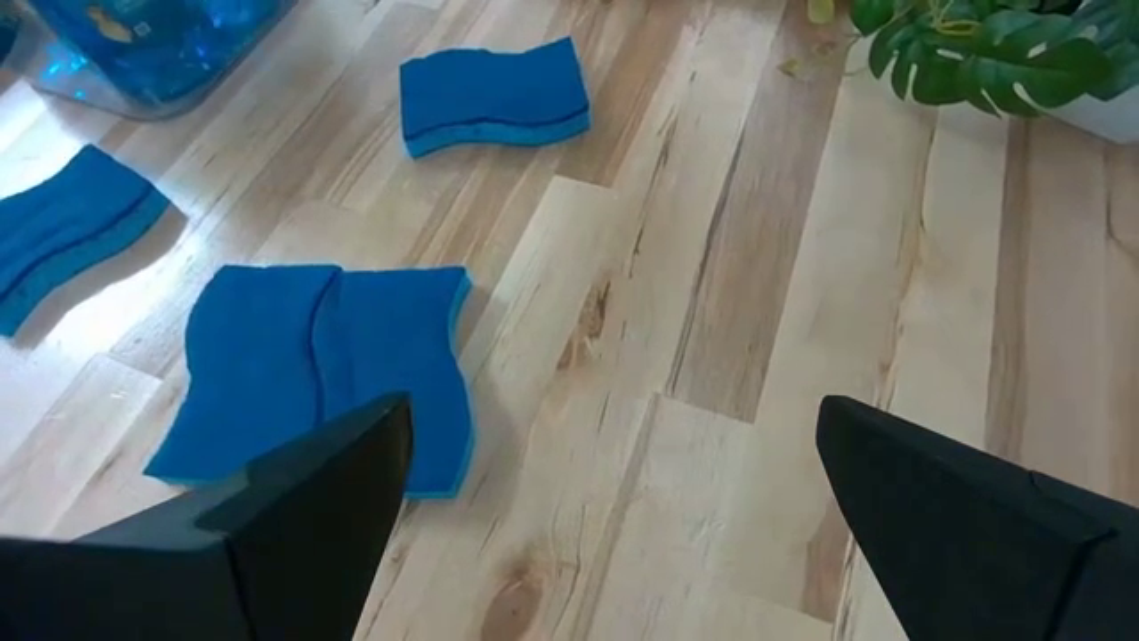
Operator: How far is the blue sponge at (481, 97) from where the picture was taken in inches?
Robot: Its depth is about 12.8 inches.
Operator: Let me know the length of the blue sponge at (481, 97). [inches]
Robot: It measures roughly 4.1 inches.
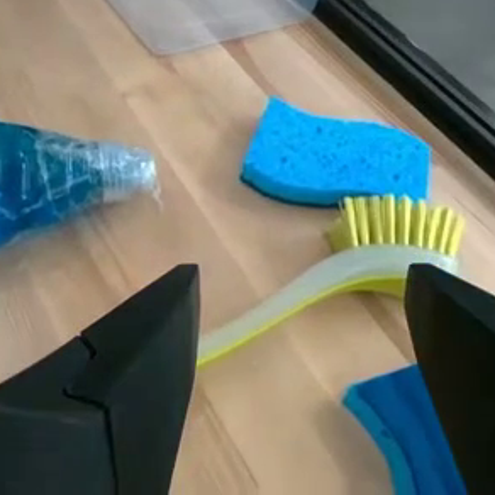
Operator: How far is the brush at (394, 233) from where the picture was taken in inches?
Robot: Its depth is about 10.7 inches.
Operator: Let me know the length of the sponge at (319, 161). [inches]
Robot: It measures roughly 4.1 inches.
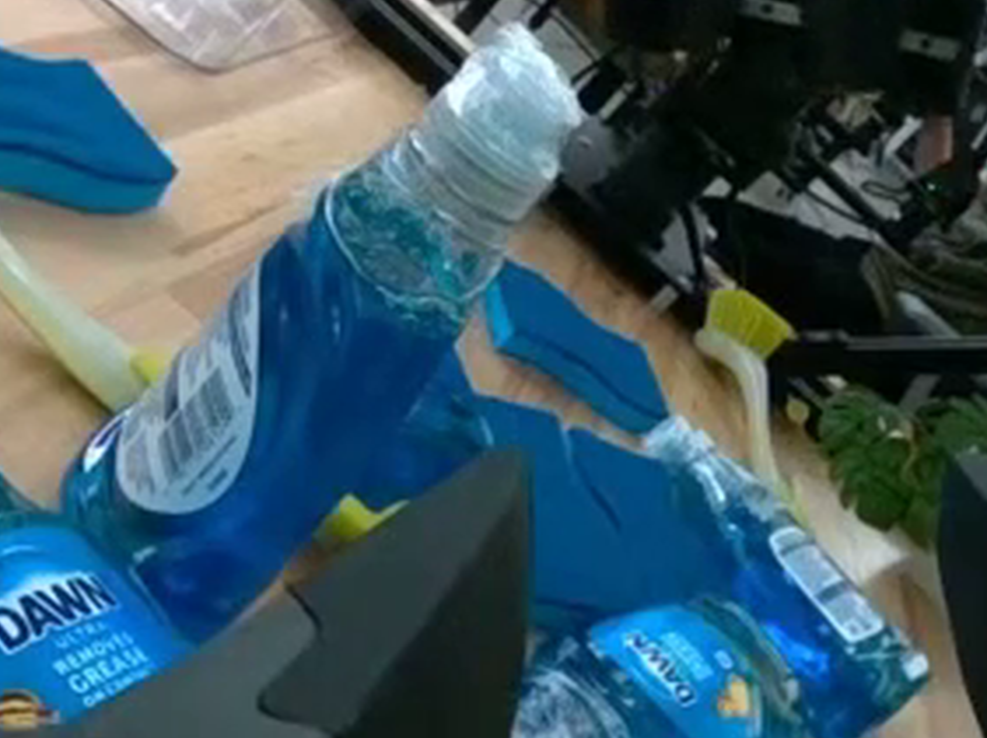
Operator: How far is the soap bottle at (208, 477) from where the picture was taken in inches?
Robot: Its depth is about 9.8 inches.
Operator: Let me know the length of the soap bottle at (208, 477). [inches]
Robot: It measures roughly 5.7 inches.
